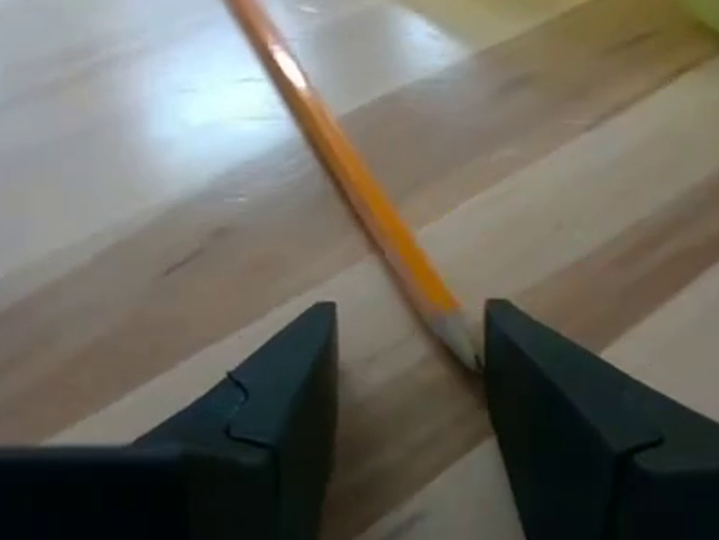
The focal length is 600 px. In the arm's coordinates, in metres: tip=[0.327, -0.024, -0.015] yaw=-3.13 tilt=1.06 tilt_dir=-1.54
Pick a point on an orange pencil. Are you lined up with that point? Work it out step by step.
Orange pencil: pixel (321, 136)
Going straight down, the gripper lands at: (415, 335)
Gap right in the picture ≈ -0.018 m
Gap up in the picture ≈ 0.045 m
Picture right, in the arm's axes = (cos(yaw), sin(yaw)) = (cos(-3.13), sin(-3.13)) = (-1.000, -0.012)
Picture up, in the arm's axes = (-sin(yaw), cos(yaw)) = (0.012, -1.000)
Move = gap right × picture right + gap up × picture up = -0.018 × (-1.000, -0.012) + 0.045 × (0.012, -1.000) = (0.019, -0.045) m
Target = tip + move = (0.327, -0.024) + (0.019, -0.045) = (0.346, -0.069) m
Distance to move = √(0.019² + (-0.045)²) = 0.049 m
Lined up (within 0.02 m)? 0.049 ≥ 0.02, so no
